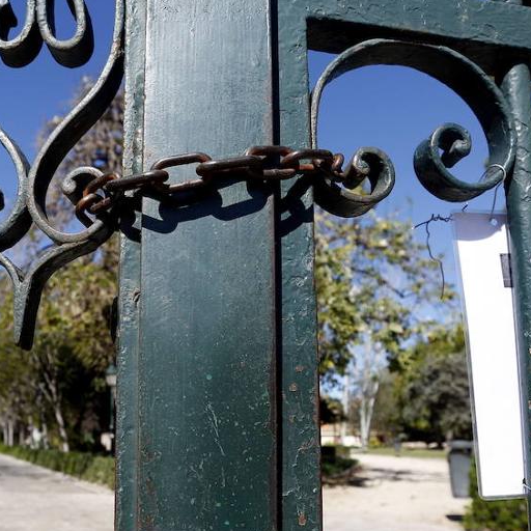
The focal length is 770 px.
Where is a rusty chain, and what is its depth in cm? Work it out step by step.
Position in the image: (216, 174)
Edge pixels: (81, 192), (361, 169)
Size in pixels = sqrt((361 - 81)**2 + (192 - 169)**2) = 281 px
Real size ~ 19.2 cm
Depth = focal length * real size / size in pixels = 770 * 19.2 / 281 = 52.6 cm
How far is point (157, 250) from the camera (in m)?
0.539
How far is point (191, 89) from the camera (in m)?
0.561
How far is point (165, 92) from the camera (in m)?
0.561
